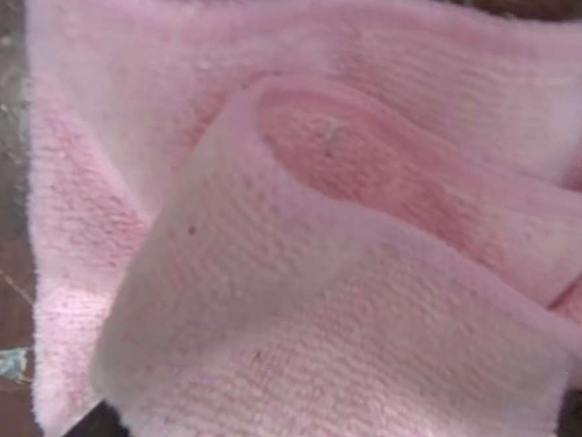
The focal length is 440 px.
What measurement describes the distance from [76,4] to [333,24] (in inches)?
1.81

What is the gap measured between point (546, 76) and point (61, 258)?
4.37 inches

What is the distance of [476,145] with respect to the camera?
8.4 centimetres

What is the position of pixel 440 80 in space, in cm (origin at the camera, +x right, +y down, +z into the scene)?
(2.9, -2.5, 8.1)

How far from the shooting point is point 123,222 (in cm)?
10.3

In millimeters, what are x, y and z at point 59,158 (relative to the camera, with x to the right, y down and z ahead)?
(-48, -12, 99)

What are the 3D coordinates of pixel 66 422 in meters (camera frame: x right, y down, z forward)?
(-0.055, 0.047, 0.126)

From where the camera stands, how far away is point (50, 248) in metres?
0.110

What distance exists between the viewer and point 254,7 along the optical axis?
78 mm

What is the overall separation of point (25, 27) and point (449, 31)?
83 mm

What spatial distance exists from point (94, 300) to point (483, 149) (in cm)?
9.2

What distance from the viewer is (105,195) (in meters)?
0.102

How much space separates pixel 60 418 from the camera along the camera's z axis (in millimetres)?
127

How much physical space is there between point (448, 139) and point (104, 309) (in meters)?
0.085

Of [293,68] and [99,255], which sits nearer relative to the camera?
[293,68]

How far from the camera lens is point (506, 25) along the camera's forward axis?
0.260 ft

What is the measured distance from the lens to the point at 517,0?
0.279ft

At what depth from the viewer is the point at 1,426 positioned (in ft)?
0.514

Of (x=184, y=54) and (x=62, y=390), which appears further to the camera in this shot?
(x=62, y=390)
